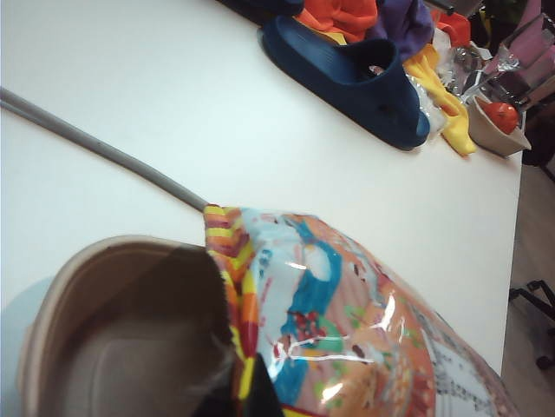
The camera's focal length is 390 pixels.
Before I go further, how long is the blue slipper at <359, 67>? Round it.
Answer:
26cm
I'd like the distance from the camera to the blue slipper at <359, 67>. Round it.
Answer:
56cm
